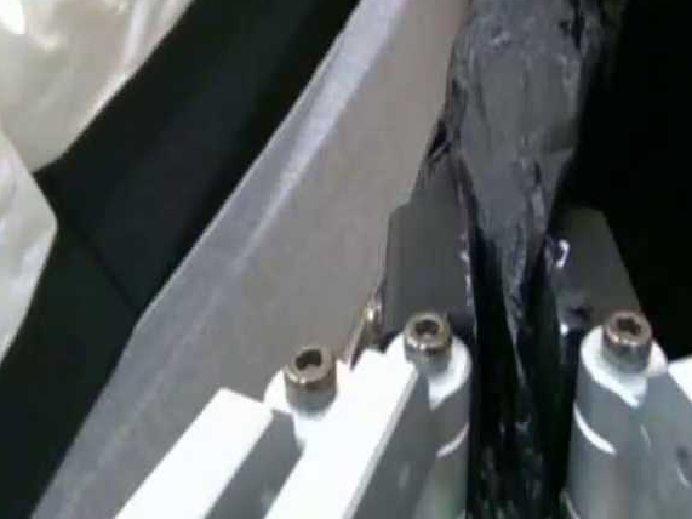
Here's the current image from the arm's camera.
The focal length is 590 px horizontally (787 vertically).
Question: Taking the spot at (183,509) as the closer one, how much farther is the spot at (170,309)? Round it.
Answer: 40 centimeters.

Question: Quick one: how much further out is the spot at (92,234) than the spot at (461,123)? Round it.
Answer: It's 31 centimeters farther away.

Question: So how far away from us is the spot at (177,340) in this picture? Round it.
Answer: Maybe 47 centimeters.

